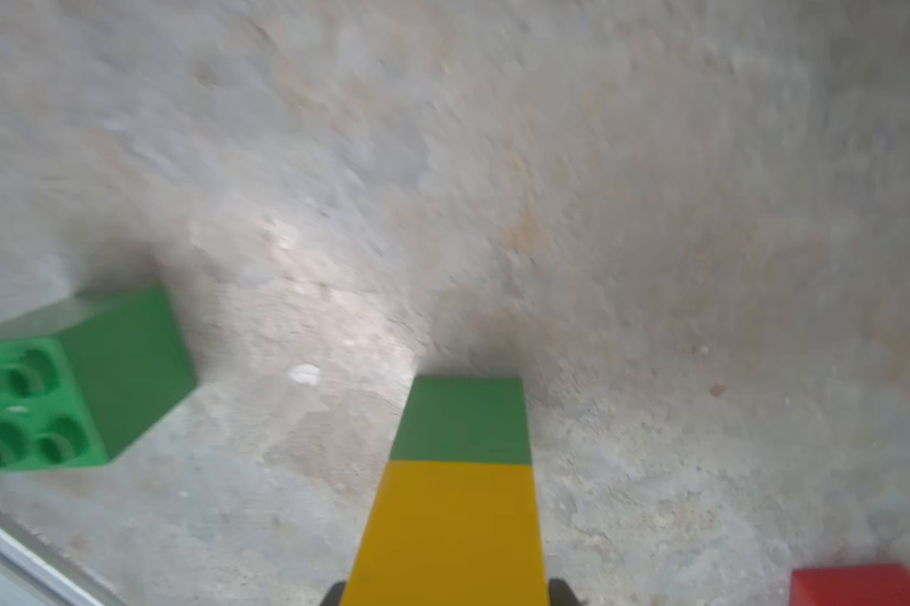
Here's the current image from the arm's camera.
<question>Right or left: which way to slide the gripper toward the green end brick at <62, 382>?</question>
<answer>left</answer>
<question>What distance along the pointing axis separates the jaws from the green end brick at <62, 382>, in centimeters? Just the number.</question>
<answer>2.8</answer>
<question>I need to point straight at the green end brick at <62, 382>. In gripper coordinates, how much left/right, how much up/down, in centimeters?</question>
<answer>8.8 left, then 2.9 up</answer>
